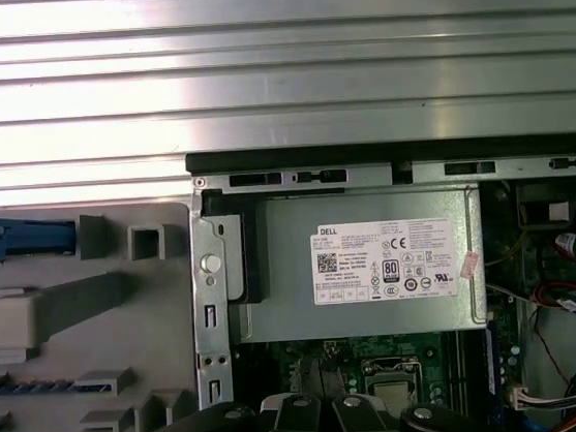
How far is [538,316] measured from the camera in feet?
1.164

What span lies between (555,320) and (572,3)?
0.298m

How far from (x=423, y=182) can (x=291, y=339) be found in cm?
10.8

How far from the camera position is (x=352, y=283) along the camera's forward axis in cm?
21.9

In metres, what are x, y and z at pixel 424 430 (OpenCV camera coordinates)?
(0.034, 0.053, 0.100)

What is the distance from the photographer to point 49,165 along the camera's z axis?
0.384m

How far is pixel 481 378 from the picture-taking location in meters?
0.344

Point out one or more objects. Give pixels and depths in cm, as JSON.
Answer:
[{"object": "white sticker", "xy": [383, 260], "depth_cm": 22.0}]

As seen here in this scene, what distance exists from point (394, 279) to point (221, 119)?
9.30 inches

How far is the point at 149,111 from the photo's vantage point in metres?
0.382

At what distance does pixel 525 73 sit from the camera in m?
0.380

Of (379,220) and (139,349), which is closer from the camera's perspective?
(379,220)

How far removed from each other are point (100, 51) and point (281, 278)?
0.304 metres

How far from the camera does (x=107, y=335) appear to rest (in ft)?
1.215

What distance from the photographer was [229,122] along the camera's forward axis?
38.1 cm

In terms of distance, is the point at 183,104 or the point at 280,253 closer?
the point at 280,253

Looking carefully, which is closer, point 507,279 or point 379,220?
point 379,220

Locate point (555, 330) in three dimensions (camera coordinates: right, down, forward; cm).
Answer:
(23.6, 10.1, 35.4)
